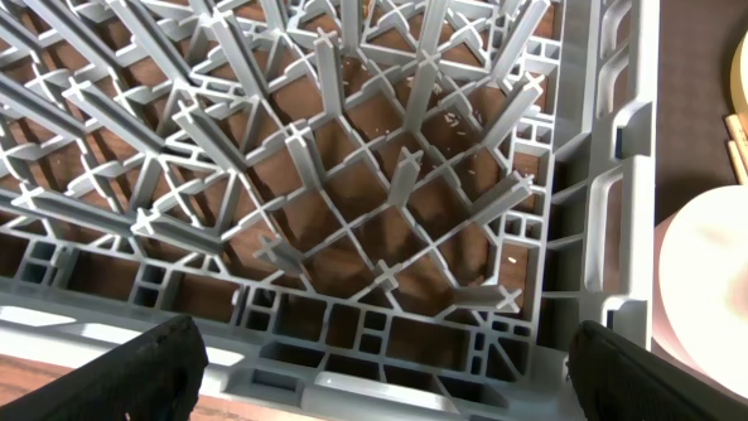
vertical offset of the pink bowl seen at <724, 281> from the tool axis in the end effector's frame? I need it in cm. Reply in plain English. Move the gripper 5.7 centimeters down.
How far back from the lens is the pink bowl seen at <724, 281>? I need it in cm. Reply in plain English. I'd say 20.4 centimeters.
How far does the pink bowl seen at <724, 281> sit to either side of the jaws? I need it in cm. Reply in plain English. I'd say 17.1 centimeters to the right.
